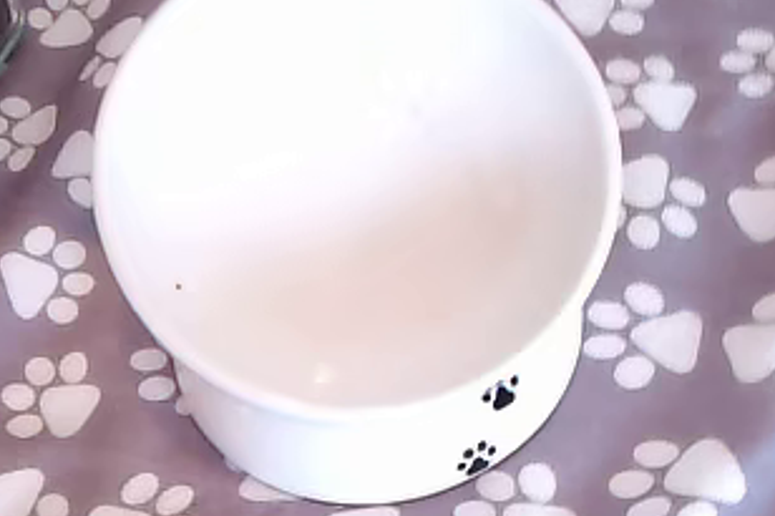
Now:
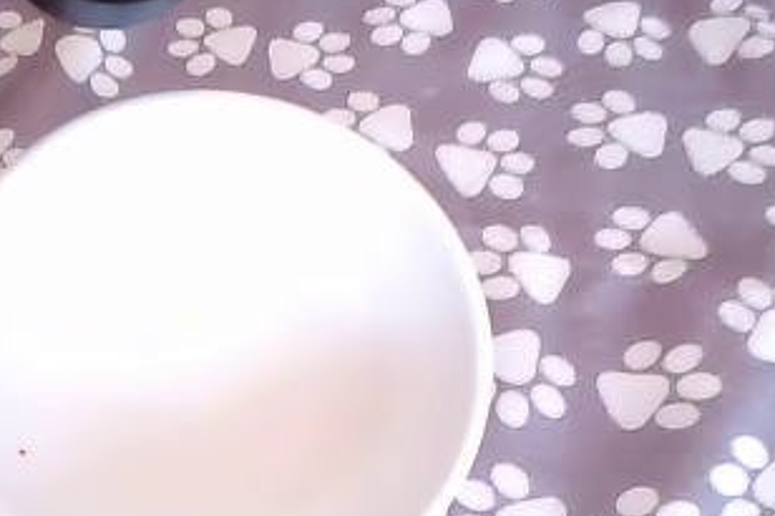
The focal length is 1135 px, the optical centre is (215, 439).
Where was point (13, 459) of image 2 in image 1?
[172, 292]
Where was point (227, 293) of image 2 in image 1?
[357, 133]
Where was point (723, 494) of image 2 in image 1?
out of view
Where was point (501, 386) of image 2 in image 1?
[631, 210]
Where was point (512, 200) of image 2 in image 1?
[633, 34]
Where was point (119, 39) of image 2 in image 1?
out of view
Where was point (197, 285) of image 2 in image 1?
[328, 128]
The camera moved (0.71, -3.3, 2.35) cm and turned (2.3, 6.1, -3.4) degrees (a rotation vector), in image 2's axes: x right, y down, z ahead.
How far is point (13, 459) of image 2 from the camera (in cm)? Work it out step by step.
In image 1: (172, 292)
Lens distortion: small
Without the rotation = (172, 292) rotated by (-2.3, -6.1, 3.4) degrees = (58, 331)
Parallax in y = 331 - 459 = -128 px
Pixels from centre = 331 - 439 = -108 px
Depth = (focal length × move down - pixels from centre × move ahead) / parallax = (1135 × (-3.3) - (-108) × 2.35) / (-128) = (-3745.5 - (-253.8)) / (-128) = -3491.7 / (-128) = 27.3 cm
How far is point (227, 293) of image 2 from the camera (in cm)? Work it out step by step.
In image 1: (357, 133)
Lens distortion: small
Without the rotation = (357, 133) rotated by (-2.3, -6.1, 3.4) degrees = (251, 189)
Parallax in y = 189 - 293 = -104 px
Pixels from centre = 189 - 439 = -250 px
Depth = (focal length × move down - pixels from centre × move ahead) / parallax = (1135 × (-3.3) - (-250) × 2.35) / (-104) = (-3745.5 - (-587.5)) / (-104) = -3158 / (-104) = 30.4 cm
